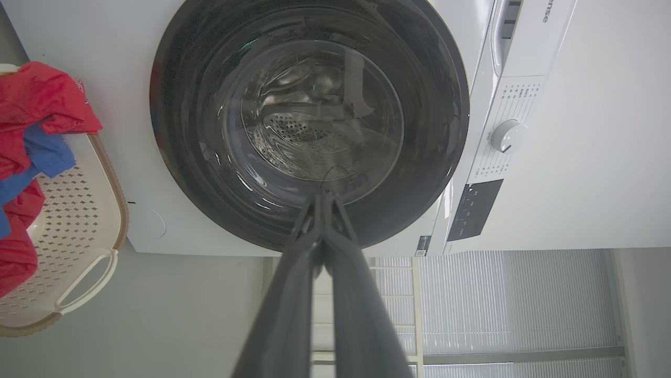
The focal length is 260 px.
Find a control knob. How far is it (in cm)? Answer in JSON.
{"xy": [507, 135], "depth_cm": 42.9}
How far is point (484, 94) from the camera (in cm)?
39.7
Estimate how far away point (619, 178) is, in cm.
51.8
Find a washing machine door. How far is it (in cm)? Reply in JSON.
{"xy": [184, 132], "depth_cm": 39.9}
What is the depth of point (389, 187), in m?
0.470
